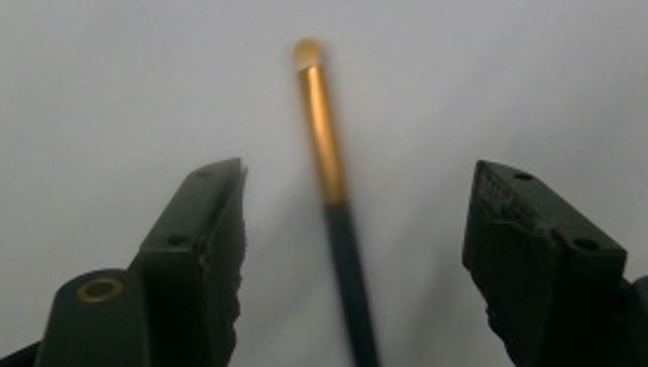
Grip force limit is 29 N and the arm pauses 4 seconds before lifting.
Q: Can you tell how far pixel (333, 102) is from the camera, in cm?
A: 14.1 centimetres
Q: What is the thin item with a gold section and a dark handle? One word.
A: Brush
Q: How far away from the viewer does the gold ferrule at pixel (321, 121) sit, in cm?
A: 13.9 centimetres
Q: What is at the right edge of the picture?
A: It is a black gripper jaw.
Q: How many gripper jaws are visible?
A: Two gripper jaws are visible.
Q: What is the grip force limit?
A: 29 N
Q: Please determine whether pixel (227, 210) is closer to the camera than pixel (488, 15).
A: yes
